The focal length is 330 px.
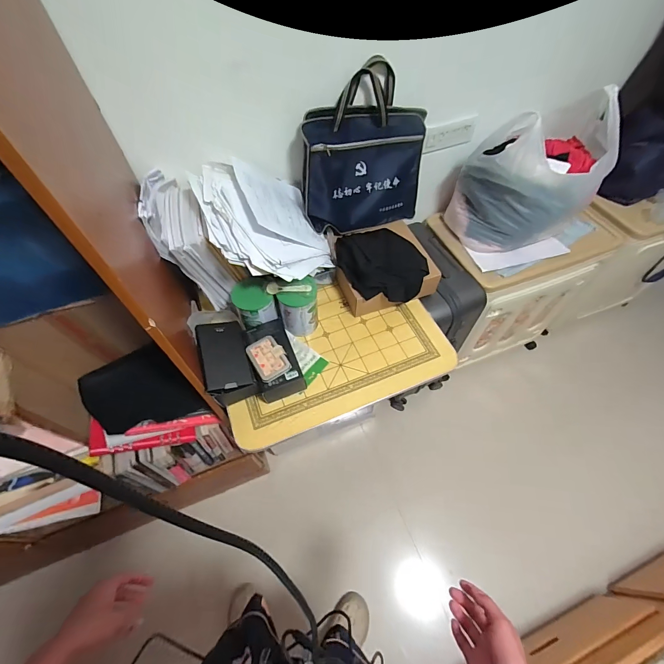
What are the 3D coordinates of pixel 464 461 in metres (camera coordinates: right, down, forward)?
(0.542, 0.529, 1.369)

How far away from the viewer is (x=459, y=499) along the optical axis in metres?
1.309

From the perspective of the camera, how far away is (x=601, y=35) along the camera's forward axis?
1032 millimetres

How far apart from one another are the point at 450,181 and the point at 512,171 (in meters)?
0.283

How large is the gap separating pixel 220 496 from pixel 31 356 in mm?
893

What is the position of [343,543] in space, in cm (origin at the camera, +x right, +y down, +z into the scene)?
(4.7, 89.5, 141.2)

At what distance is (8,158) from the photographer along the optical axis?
293 millimetres

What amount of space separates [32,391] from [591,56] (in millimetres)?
1817

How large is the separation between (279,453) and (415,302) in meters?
0.901

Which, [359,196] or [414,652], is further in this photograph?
[414,652]

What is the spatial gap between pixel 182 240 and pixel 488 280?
35.84 inches

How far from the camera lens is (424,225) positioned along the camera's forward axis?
4.044 feet

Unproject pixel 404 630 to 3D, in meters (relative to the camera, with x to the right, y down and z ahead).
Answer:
(0.271, 1.108, 1.240)

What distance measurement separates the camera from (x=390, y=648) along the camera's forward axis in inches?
48.54

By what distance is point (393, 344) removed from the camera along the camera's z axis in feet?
2.961

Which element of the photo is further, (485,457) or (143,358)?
(485,457)

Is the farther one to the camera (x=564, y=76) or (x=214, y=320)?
(x=564, y=76)

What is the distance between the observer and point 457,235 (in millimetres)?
1185

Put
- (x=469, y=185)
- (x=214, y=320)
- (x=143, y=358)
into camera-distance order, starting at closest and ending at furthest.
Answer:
(x=143, y=358), (x=214, y=320), (x=469, y=185)

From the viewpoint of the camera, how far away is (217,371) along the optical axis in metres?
0.729

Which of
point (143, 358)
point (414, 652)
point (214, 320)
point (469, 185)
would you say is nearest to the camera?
point (143, 358)

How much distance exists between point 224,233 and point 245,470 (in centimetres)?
103.2

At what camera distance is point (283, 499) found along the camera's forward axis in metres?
1.434
